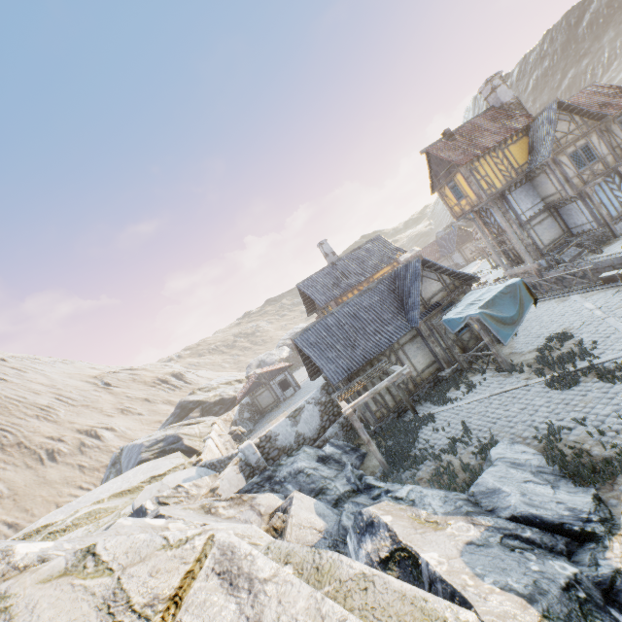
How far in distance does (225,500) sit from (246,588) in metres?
8.52

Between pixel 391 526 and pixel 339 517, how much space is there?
4156 mm

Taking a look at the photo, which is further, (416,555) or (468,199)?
(468,199)

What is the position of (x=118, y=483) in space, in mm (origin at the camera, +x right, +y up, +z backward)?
(-13657, -12212, -22016)

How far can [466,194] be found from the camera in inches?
934

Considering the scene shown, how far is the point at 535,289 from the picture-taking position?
81.8ft

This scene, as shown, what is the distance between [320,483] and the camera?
39.7ft

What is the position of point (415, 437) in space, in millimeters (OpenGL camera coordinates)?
(4428, -5375, -13180)

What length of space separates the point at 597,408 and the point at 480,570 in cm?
695

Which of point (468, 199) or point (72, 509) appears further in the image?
point (468, 199)

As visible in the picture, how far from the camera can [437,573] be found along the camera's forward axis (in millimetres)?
5137

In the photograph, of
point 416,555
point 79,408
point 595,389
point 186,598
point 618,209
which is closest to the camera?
point 186,598

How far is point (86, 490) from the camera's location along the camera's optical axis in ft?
142

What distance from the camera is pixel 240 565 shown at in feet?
13.4

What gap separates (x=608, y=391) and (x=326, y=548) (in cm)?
964

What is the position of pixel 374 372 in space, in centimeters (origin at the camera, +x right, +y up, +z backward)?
(296, -287, -1447)

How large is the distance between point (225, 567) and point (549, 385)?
470 inches

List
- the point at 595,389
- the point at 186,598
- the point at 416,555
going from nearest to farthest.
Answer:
the point at 186,598, the point at 416,555, the point at 595,389

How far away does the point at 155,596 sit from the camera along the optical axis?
3.63 meters

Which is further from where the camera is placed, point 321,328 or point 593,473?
point 321,328

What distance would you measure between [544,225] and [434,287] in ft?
42.2

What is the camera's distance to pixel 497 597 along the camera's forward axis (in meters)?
4.58

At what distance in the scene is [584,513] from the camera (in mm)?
6422
